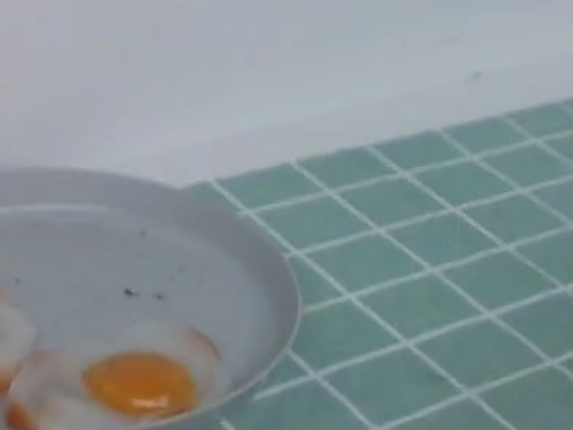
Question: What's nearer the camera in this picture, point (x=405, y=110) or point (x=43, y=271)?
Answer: Point (x=43, y=271)

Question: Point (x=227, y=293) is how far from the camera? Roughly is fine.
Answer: Roughly 56 cm

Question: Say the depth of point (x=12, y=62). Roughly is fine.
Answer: Roughly 59 cm

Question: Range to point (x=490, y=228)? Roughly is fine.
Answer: Roughly 67 cm

